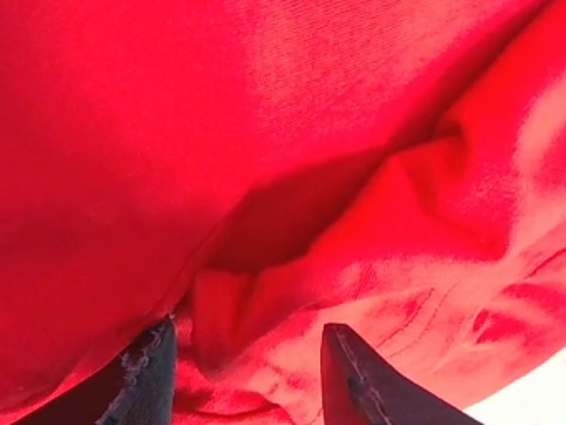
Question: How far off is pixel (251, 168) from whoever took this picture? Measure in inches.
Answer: 5.0 in

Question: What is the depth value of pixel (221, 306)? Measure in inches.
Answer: 5.5 in

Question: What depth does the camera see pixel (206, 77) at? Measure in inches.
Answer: 4.4 in

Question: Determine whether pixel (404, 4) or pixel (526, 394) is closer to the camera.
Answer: Pixel (404, 4)

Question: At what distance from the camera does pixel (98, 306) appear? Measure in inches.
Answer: 4.7 in

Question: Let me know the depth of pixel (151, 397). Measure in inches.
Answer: 4.3 in

